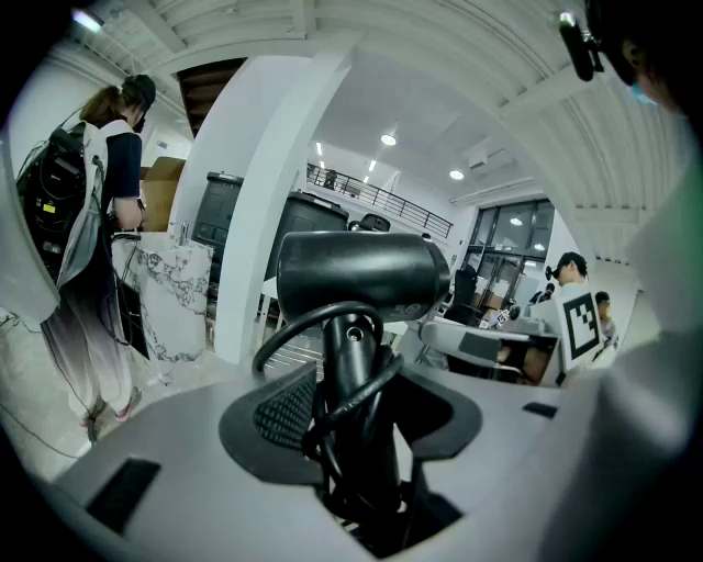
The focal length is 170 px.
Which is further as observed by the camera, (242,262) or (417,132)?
(417,132)

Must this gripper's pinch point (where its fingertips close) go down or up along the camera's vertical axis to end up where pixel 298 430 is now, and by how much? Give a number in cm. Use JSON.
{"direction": "down", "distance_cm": 3.7}

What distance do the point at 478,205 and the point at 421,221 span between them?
8.530 ft

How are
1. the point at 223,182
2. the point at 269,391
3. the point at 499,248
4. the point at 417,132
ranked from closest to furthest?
the point at 269,391
the point at 223,182
the point at 417,132
the point at 499,248

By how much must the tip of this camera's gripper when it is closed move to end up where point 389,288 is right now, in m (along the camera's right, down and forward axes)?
(0.019, -0.048, 0.005)

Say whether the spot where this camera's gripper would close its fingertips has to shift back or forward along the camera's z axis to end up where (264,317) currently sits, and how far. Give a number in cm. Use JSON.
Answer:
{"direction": "forward", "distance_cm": 61.6}

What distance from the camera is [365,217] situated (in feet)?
5.456

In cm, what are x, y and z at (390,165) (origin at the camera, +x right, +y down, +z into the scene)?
(161.4, -467.5, 581.8)

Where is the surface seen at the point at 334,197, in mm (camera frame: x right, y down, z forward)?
(-649, -3389, 6274)

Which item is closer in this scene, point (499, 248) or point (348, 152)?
point (499, 248)

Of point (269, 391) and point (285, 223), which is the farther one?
point (285, 223)

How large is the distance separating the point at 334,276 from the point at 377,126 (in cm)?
642.3

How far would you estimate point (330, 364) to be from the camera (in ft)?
0.340

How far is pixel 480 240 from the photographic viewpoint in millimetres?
5640

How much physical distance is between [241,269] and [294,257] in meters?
1.034

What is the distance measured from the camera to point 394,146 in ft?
16.068

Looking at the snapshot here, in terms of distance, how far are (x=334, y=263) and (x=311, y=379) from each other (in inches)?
3.06

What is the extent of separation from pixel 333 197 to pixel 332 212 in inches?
230.46

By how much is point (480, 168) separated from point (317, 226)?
20.945 ft

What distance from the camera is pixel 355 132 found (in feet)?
15.029

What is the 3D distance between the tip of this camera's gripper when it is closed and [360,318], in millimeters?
27

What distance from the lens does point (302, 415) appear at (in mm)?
84

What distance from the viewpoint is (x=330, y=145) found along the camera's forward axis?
5448 mm

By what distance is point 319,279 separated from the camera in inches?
4.33

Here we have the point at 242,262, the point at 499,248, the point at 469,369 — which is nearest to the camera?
the point at 469,369

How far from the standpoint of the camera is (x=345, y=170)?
614.6 cm

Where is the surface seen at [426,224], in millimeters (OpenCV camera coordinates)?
(3331, -2459, 6676)
